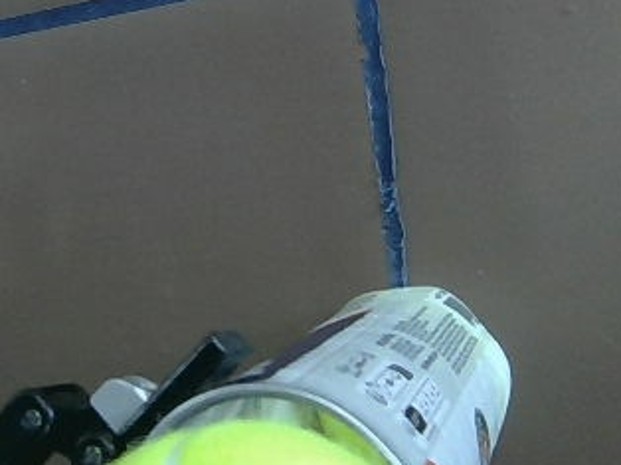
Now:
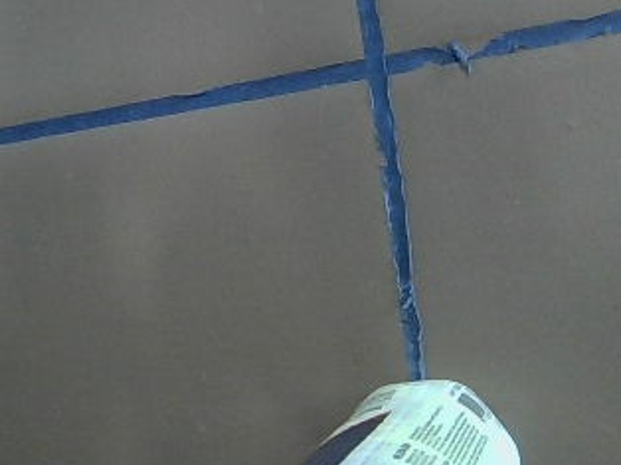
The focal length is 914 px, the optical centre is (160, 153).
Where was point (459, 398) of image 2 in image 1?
[445, 302]
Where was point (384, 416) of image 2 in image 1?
[365, 313]
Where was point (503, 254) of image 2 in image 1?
[494, 151]
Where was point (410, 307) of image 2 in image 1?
[392, 212]
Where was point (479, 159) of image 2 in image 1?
[470, 49]
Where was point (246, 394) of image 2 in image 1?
[213, 311]
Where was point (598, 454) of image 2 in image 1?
[593, 363]
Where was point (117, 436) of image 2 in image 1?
[74, 360]
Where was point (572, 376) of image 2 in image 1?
[566, 281]
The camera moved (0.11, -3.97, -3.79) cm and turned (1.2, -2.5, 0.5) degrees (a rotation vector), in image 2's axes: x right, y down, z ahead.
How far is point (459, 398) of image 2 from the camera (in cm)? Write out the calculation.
In image 1: (445, 302)
Lens distortion: small
Without the rotation = (445, 302) rotated by (-1.2, 2.5, -0.5) degrees = (492, 321)
Parallax in y = 321 - 398 = -77 px
Pixels from centre = 321 - 153 = 168 px
Depth = (focal length * move down - pixels from centre * move ahead) / parallax = (914 * (-3.97) - 168 * (-3.79)) / (-77) = (-3628.58 - (-636.72)) / (-77) = -2991.86 / (-77) = 38.9 cm
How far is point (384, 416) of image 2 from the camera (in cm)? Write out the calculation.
In image 1: (365, 313)
Lens distortion: small
Without the rotation = (365, 313) rotated by (-1.2, 2.5, -0.5) degrees = (410, 333)
Parallax in y = 333 - 416 = -83 px
Pixels from centre = 333 - 153 = 180 px
Depth = (focal length * move down - pixels from centre * move ahead) / parallax = (914 * (-3.97) - 180 * (-3.79)) / (-83) = (-3628.58 - (-682.2)) / (-83) = -2946.38 / (-83) = 35.5 cm
